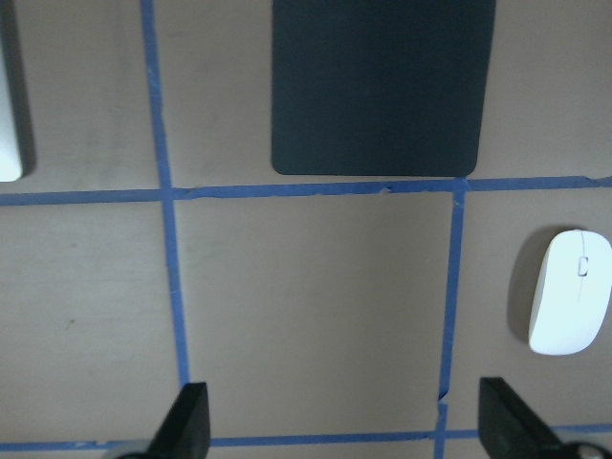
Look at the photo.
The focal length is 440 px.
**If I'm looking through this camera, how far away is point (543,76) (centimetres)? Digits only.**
33.8

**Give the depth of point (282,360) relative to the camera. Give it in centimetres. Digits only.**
39.9

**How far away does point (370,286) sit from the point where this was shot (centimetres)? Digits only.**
38.1

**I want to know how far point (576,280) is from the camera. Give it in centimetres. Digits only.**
35.8

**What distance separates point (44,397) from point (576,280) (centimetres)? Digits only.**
47.8

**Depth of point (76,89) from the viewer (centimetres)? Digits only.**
33.5

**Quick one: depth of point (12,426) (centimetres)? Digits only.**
41.3

